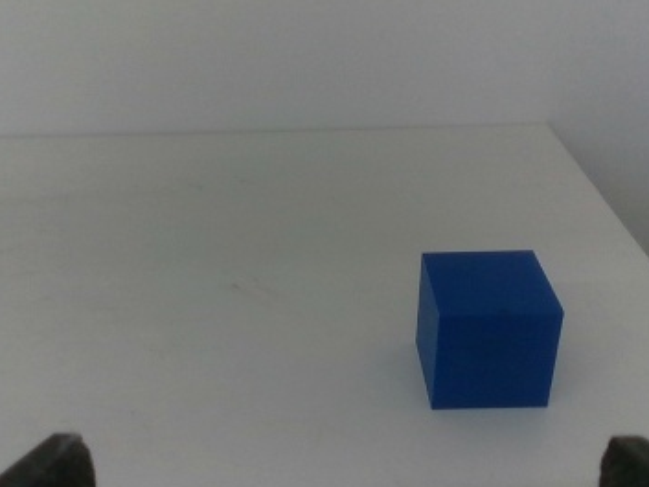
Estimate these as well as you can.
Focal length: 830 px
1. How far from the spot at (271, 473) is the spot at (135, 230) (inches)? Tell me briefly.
Measured point to point, the spot at (135, 230) and the spot at (271, 473) are 8.7 inches apart.
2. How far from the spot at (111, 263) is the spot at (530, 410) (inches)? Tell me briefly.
Measured point to point, the spot at (530, 410) and the spot at (111, 263) are 9.6 inches apart.
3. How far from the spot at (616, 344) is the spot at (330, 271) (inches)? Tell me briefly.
Measured point to point, the spot at (330, 271) and the spot at (616, 344) are 6.1 inches apart.
